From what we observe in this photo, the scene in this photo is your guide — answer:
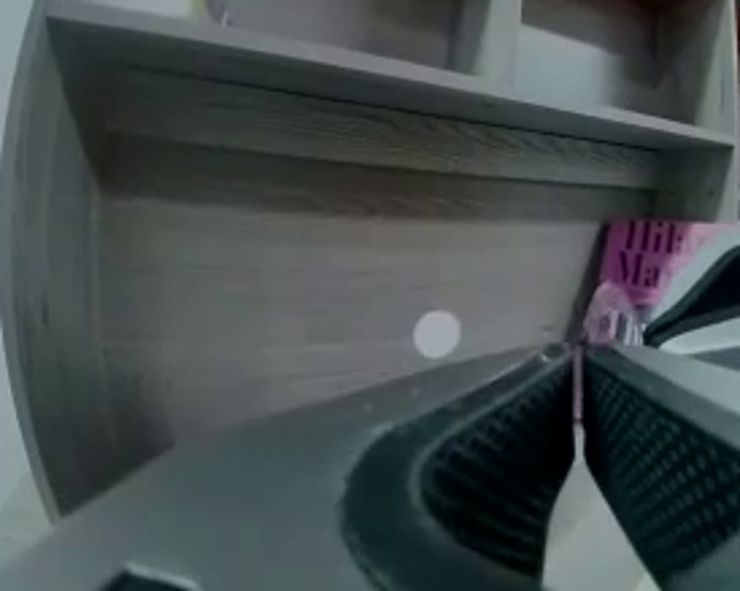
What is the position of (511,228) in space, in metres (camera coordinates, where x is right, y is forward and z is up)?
(0.145, 0.418, 0.066)

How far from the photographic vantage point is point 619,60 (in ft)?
1.280

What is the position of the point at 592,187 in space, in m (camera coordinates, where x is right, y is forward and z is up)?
(0.253, 0.420, 0.116)

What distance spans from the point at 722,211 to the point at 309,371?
1.539 ft

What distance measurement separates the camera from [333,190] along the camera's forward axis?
0.376m

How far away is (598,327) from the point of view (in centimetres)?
43.9

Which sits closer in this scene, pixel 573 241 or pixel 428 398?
pixel 428 398

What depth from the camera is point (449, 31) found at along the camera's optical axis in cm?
35.1

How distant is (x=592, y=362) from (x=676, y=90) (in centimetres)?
50.0

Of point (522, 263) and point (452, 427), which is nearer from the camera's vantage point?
point (452, 427)

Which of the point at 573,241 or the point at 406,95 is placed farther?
the point at 573,241

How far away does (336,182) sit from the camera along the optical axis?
0.374m

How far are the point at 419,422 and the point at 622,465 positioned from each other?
5.2cm

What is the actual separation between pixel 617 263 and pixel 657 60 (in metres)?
0.301

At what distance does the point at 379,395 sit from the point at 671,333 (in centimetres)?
15.2

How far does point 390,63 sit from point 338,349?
26.7 centimetres

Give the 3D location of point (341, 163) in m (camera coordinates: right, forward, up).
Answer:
(-0.029, 0.369, 0.113)

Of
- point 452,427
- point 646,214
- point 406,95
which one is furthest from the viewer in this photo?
point 646,214

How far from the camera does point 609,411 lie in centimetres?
9.4

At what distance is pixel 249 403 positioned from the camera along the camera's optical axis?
41.9cm

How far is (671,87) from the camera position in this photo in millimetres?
380

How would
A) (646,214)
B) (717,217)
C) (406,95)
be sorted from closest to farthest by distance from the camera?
(406,95)
(717,217)
(646,214)

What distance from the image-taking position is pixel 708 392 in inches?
2.65
